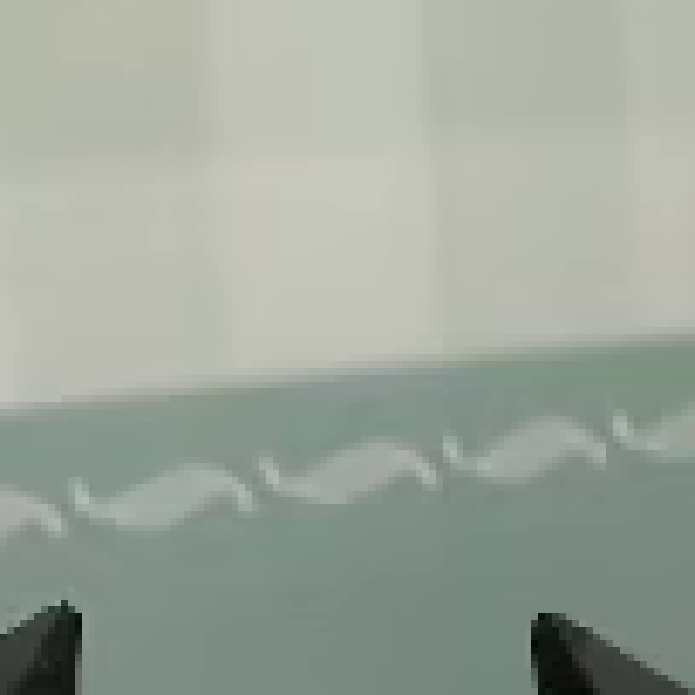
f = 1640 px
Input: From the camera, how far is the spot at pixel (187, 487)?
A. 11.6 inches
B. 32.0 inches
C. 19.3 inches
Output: A. 11.6 inches
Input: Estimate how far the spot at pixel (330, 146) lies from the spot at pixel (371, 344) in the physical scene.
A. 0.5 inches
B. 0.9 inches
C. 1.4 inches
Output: C. 1.4 inches
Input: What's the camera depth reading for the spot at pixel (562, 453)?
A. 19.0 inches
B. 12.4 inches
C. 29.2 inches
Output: B. 12.4 inches
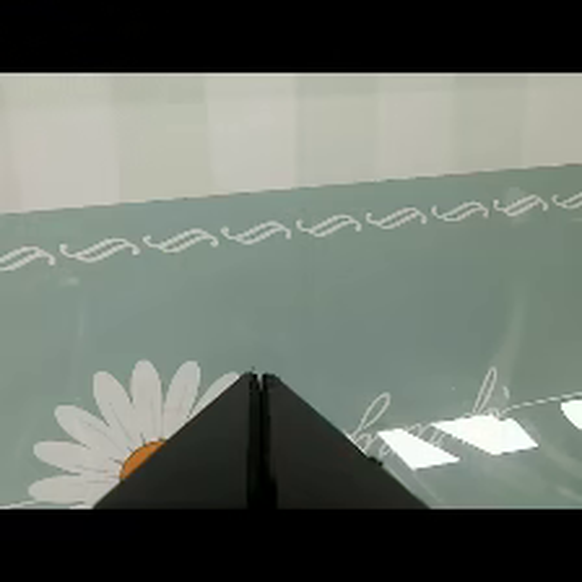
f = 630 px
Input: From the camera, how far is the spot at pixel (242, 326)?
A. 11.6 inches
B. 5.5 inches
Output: A. 11.6 inches
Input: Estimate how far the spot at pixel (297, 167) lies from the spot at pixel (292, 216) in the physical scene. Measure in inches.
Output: 0.9 inches
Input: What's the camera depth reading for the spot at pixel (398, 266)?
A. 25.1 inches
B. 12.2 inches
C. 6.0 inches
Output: B. 12.2 inches
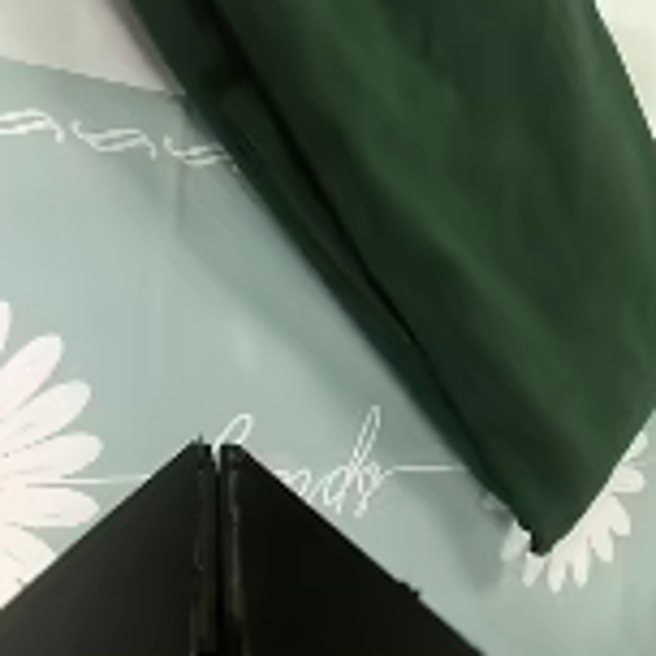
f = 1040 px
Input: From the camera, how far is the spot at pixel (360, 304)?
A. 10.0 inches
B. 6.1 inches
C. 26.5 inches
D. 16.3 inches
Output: D. 16.3 inches
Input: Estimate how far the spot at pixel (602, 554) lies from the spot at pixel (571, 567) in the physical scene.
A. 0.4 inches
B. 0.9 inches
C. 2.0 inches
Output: B. 0.9 inches
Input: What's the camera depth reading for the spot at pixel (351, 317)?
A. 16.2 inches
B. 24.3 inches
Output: A. 16.2 inches
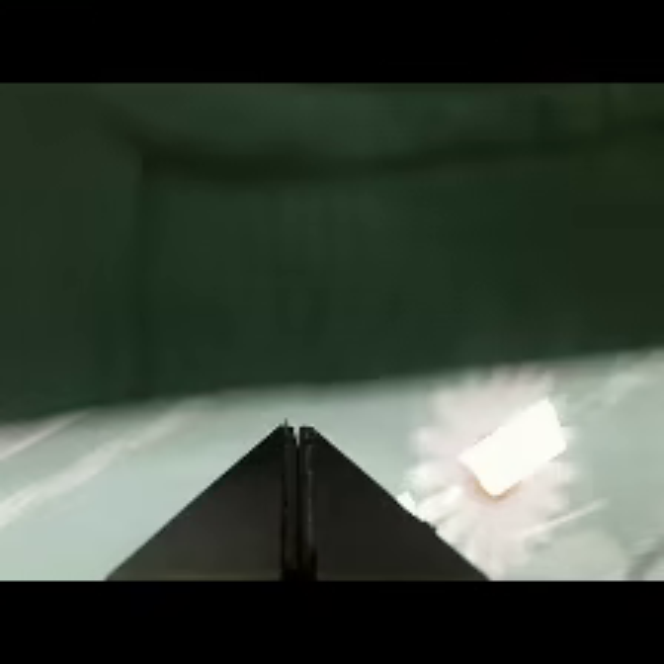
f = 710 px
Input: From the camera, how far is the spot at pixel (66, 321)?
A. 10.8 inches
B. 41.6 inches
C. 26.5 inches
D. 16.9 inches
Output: A. 10.8 inches
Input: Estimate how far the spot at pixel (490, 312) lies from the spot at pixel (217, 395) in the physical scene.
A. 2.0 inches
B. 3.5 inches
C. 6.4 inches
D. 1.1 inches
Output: C. 6.4 inches
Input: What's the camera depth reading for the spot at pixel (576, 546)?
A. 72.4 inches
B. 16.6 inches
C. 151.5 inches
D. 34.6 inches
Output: B. 16.6 inches
